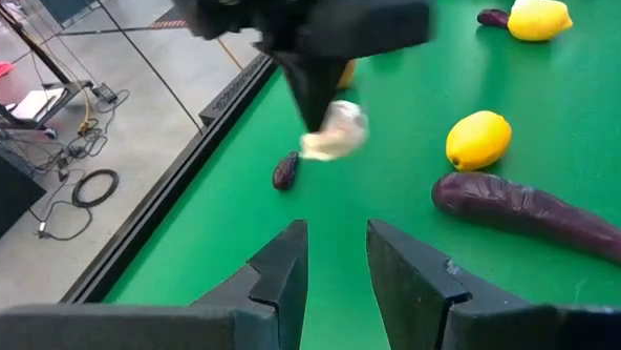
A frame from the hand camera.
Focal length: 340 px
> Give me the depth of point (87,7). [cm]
431.3 cm
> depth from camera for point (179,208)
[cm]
41.4 cm
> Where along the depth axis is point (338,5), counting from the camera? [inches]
6.6 in
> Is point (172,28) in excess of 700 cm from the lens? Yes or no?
No
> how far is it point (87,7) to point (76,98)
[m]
2.333 m
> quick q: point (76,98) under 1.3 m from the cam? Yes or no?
No
